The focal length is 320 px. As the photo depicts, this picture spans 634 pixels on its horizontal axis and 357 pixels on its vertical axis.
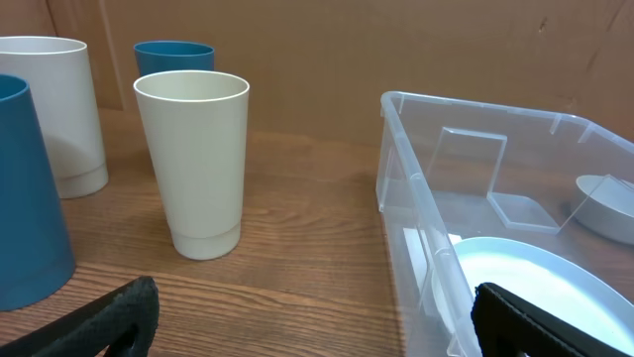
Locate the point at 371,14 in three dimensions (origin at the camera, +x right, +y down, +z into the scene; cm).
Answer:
(8.4, -25.9, 50.3)

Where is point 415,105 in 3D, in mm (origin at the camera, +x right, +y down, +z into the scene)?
(130, -98, 429)

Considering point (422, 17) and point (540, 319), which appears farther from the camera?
point (422, 17)

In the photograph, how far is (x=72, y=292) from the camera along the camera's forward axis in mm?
274

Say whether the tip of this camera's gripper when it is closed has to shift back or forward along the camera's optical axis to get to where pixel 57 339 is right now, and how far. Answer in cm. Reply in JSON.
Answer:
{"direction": "back", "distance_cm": 3.5}

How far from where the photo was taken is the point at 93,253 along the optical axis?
0.31 metres

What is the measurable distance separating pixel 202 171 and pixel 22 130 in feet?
0.39

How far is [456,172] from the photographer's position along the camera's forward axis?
1.542 ft

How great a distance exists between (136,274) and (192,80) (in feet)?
0.61

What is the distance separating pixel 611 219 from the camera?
35.2 centimetres

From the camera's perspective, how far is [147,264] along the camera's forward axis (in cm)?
30.9

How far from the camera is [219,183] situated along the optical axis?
0.28 m

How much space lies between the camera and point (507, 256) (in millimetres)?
339

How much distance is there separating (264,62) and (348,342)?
464 millimetres

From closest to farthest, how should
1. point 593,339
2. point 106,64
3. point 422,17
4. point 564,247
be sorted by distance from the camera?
point 593,339, point 564,247, point 422,17, point 106,64

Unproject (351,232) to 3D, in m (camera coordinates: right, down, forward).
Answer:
(0.039, 0.063, 0.384)

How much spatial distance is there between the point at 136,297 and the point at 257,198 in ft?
1.12

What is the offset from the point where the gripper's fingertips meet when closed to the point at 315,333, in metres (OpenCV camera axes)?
(-0.002, 0.094, 0.171)

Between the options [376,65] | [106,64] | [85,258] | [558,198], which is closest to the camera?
[85,258]

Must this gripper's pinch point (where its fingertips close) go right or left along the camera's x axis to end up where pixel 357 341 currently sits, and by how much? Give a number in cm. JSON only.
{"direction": "right", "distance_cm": 3.3}

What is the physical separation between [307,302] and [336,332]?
3.7 cm

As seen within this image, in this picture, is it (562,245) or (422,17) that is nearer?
(562,245)

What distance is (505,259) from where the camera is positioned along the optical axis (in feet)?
1.10

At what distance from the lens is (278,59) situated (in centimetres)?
55.4

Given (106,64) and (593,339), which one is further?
(106,64)

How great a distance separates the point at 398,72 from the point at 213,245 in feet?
1.36

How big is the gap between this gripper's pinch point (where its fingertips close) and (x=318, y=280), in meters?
0.23
